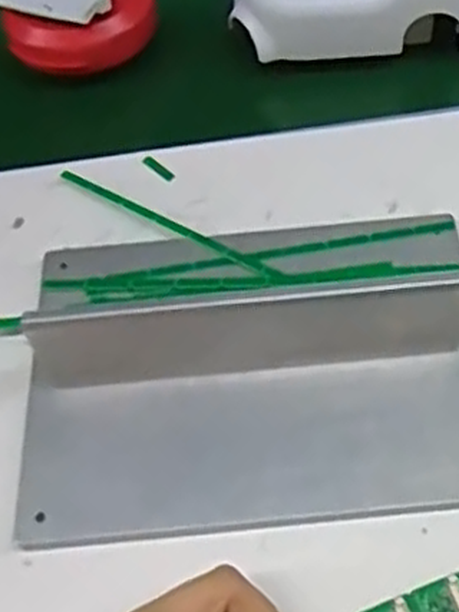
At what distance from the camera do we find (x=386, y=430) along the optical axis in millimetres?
351

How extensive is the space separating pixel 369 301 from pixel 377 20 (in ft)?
0.622

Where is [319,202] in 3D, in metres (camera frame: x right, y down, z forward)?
(0.045, -0.052, 0.424)

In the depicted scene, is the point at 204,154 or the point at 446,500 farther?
the point at 204,154

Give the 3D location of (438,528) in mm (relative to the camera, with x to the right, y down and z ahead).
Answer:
(83, 88, 340)

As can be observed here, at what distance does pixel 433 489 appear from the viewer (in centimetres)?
33.9

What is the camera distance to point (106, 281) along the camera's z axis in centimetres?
39.9

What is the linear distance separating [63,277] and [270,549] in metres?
0.156

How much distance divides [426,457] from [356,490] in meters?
0.031

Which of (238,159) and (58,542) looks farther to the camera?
(238,159)

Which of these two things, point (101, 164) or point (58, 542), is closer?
point (58, 542)

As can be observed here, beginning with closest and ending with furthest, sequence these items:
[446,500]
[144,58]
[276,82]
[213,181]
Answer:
1. [446,500]
2. [213,181]
3. [276,82]
4. [144,58]

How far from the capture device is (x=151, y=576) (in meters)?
0.337

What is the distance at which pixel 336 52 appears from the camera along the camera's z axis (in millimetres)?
463

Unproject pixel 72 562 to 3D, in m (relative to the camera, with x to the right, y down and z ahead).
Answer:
(-0.061, 0.100, 0.347)

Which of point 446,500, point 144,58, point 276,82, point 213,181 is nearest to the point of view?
point 446,500

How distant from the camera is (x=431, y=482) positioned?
13.41 inches

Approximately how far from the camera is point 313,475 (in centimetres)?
34.8

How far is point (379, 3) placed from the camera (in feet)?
1.434

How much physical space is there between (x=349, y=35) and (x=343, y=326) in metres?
0.190

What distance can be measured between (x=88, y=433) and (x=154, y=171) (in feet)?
0.495

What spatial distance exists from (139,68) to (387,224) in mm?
302

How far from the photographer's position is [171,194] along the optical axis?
438 millimetres
